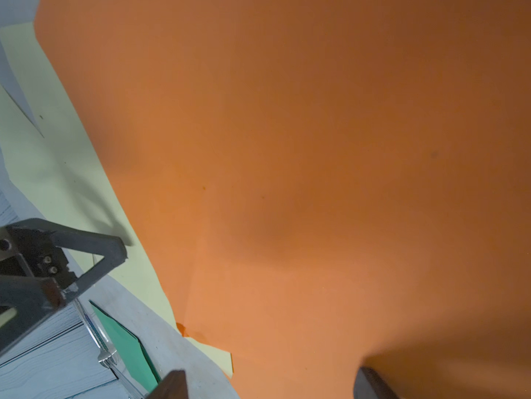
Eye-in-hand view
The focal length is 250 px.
Say how the jaws should travel, in their own frame, to arrive at the orange papers @ (345, 153). [centimetres] No need to be exact. -> 2 to the right; 8 up; 0 back
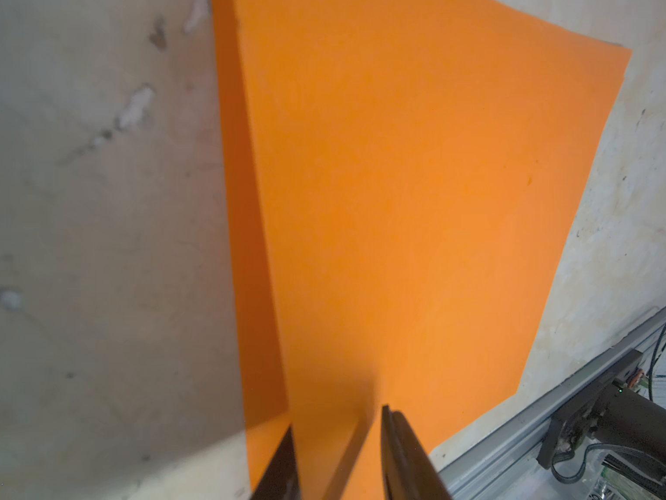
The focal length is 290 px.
Say how the jaws should travel, in their own frame, to arrive at the top orange sheet @ (412, 180). [centimetres] No need to be exact. -> 2 to the right; 7 up; 3 forward
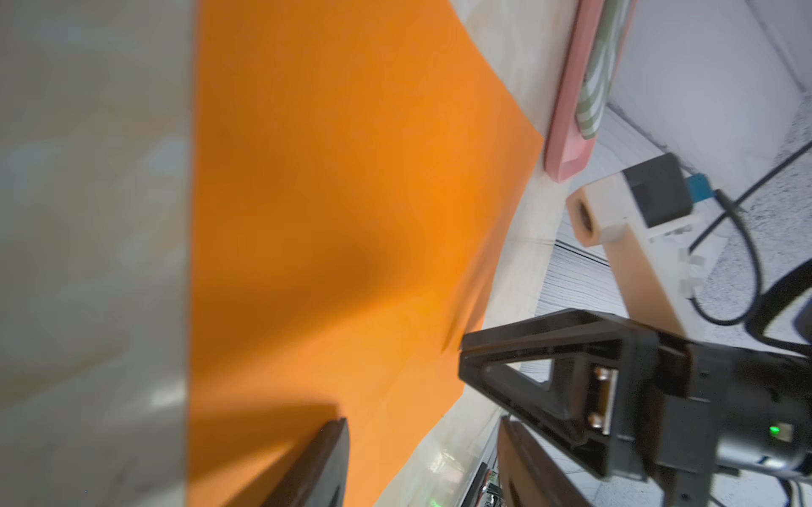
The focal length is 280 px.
Say how the jaws should travel, in their own frame, to arrive at the sheet @ (330, 197). [centimetres] No need to be exact. -> 2 to the left; 7 up; 0 forward
